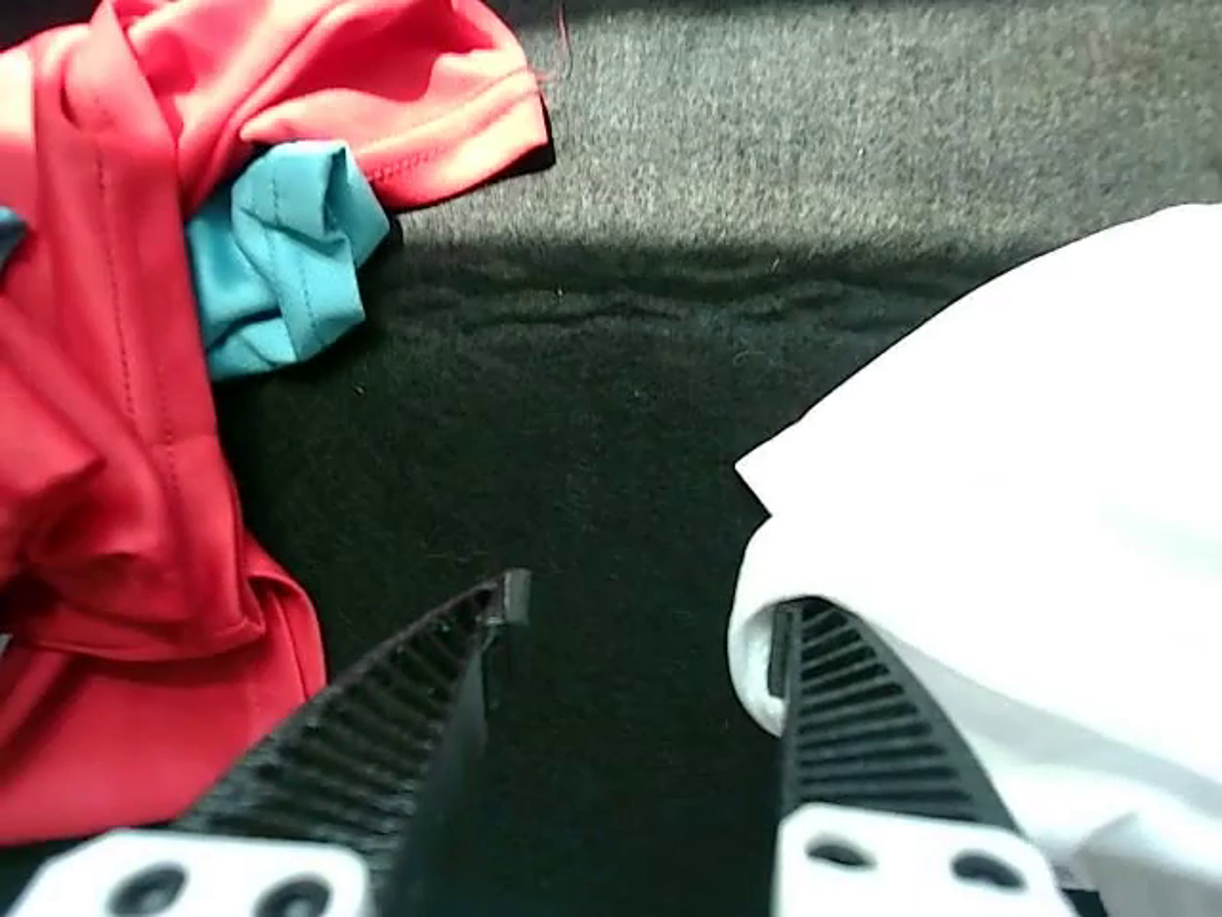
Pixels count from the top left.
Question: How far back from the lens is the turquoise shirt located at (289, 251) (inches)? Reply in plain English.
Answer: Its depth is about 8.1 in.

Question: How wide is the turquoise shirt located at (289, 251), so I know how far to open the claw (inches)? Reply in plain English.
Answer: 1.8 in or so.

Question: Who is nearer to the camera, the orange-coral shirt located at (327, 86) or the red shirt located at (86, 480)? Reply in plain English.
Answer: The red shirt, by the look of it.

